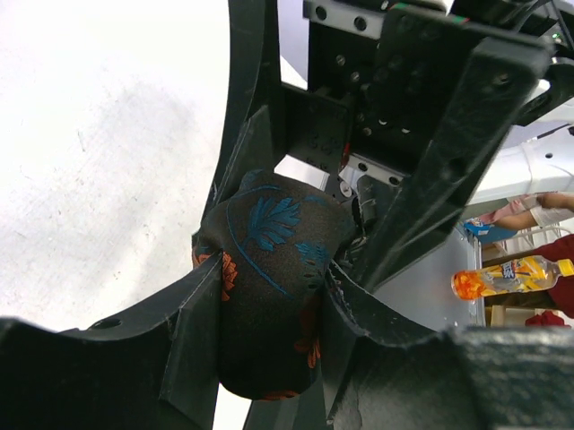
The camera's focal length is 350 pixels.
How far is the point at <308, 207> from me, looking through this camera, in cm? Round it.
13 cm
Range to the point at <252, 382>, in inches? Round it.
5 in
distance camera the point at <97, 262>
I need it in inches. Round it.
13 in
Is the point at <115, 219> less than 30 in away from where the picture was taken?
Yes
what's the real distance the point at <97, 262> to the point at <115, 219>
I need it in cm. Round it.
5 cm
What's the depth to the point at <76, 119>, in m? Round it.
0.36 m
